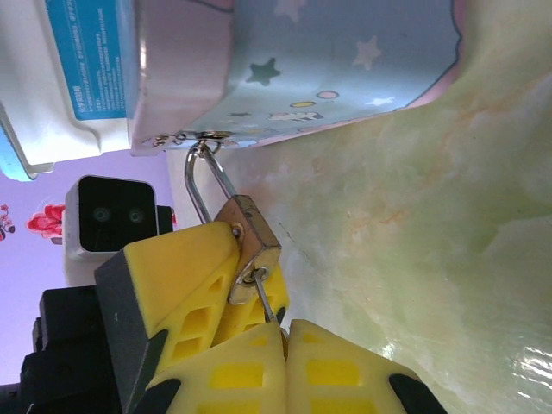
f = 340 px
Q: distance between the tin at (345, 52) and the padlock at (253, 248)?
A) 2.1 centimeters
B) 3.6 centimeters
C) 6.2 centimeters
C
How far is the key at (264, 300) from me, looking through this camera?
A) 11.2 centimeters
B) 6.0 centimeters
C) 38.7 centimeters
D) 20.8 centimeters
A
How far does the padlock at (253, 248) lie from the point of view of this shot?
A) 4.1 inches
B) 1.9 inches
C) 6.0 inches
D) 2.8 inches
A
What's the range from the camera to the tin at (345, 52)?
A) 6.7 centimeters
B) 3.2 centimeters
A
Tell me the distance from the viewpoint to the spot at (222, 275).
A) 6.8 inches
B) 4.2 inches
B
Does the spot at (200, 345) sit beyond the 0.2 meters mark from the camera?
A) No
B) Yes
A
